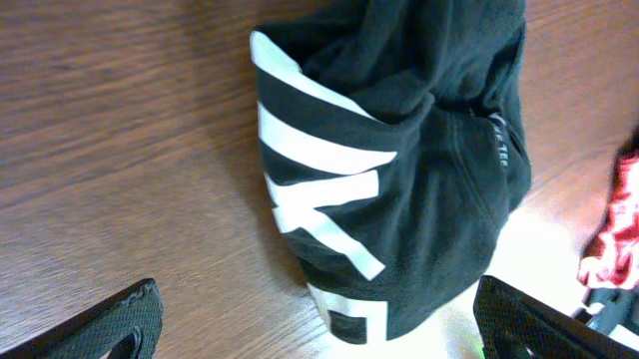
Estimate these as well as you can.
<question>point (456,213) further from lens than point (443,311)
Reply YES or NO.</question>
<answer>NO</answer>
<question>Which is nearer to us in this shot, point (22,21) or point (434,257)? Reply in plain English.</question>
<answer>Point (22,21).</answer>
<question>How far is it from point (448,132) over to point (456,213) in centimeters? Reply in plain English.</question>
<answer>4.5 cm or so.</answer>
<question>Of point (540,314) and point (448,132), which has the smaller depth? Reply in plain English.</question>
<answer>Point (540,314), I think.</answer>
<question>Please tell me the depth of point (400,164) as seen from the camera. I need it in centimeters. Reply in plain English.</question>
<answer>Looks like 16.0 cm.</answer>
<question>What is the direct line distance between point (443,311) and point (434,257) in centimeters? Reply in plain English.</question>
<answer>About 18.1 cm, straight-line.</answer>
